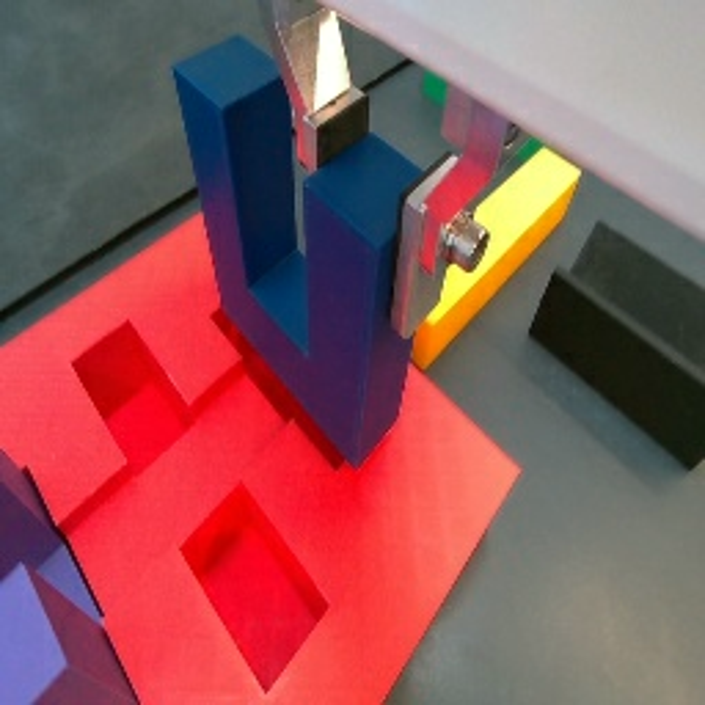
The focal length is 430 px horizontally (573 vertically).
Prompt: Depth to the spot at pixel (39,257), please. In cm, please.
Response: 31.8 cm.

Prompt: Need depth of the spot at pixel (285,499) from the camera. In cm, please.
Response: 19.8 cm.

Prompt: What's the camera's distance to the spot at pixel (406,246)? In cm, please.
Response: 12.0 cm.

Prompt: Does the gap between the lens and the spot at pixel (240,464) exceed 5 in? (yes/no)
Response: Yes.

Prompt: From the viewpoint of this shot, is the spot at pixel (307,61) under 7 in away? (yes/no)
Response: Yes.

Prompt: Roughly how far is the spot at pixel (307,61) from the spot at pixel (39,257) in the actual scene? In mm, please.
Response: 290 mm.

